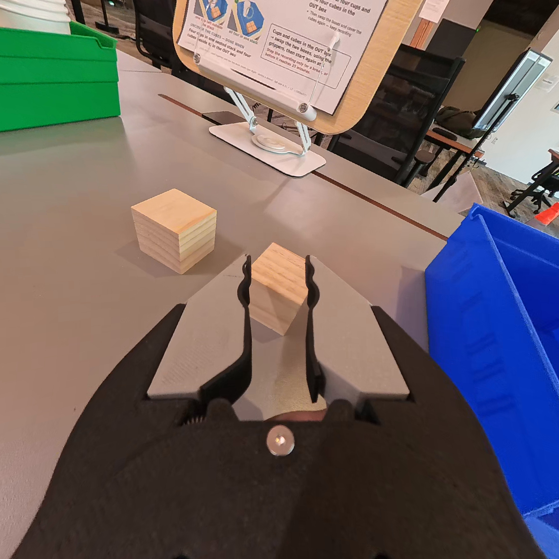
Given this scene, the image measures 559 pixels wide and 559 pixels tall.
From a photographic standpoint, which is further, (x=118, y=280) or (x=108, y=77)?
(x=108, y=77)

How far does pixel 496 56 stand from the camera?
4986mm

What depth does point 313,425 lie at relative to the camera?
0.174 ft

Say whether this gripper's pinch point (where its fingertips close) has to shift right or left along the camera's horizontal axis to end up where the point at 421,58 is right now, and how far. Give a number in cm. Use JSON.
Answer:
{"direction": "right", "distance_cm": 61.8}

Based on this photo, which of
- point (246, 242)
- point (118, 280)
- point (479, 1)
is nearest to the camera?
point (118, 280)

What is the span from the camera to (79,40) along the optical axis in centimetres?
31.6

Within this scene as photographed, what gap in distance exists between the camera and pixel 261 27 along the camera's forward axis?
33.5 cm

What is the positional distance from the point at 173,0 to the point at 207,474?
9.979ft

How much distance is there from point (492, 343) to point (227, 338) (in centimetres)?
19.0

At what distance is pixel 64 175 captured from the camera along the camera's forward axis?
278 mm

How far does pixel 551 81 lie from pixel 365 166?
5.813 m

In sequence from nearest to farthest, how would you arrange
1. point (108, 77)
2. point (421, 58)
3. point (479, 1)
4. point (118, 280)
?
point (118, 280), point (108, 77), point (421, 58), point (479, 1)

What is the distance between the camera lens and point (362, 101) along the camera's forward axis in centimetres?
32.4

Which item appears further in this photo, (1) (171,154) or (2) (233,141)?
(2) (233,141)

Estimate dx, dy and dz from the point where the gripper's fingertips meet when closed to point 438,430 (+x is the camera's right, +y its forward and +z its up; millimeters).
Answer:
(38, -97, -50)

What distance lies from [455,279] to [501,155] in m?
6.960

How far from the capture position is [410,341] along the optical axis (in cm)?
7.8

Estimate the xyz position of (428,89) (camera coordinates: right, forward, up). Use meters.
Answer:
(0.666, 1.051, 0.852)

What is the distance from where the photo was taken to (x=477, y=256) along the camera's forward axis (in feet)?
0.745

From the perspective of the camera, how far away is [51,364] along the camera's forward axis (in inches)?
6.00

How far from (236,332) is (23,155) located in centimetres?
39.2

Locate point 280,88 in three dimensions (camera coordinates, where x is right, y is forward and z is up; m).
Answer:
(0.001, 0.344, 0.280)

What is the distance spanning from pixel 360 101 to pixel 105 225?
1.174ft

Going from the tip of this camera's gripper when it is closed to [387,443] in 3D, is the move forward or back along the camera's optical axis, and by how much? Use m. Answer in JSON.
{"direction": "back", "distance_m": 0.103}

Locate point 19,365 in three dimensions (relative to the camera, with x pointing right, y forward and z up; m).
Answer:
(-0.164, 0.148, -0.054)

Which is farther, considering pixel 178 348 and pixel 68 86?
pixel 68 86

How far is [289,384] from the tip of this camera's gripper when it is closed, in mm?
102
